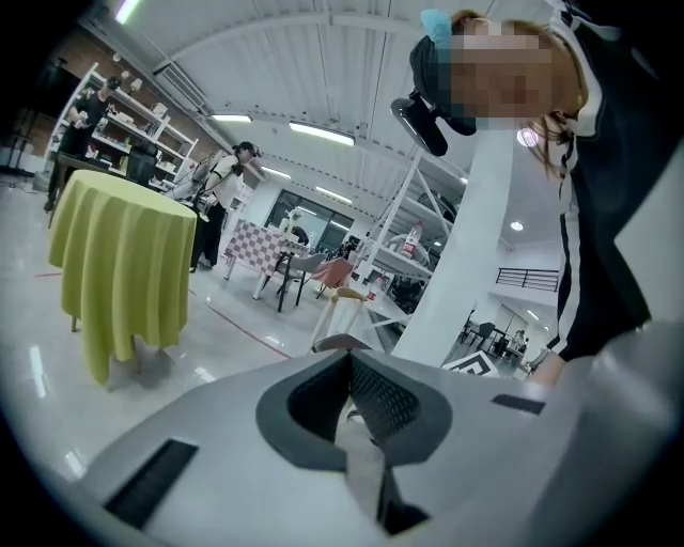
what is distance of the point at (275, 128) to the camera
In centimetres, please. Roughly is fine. 272 centimetres.
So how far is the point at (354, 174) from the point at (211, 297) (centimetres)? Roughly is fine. 381 centimetres.
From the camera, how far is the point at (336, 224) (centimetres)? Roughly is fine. 471 centimetres.
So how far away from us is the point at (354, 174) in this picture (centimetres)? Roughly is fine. 359 centimetres.
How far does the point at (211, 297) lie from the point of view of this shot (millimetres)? 1196 millimetres.
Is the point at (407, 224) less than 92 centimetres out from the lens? No.
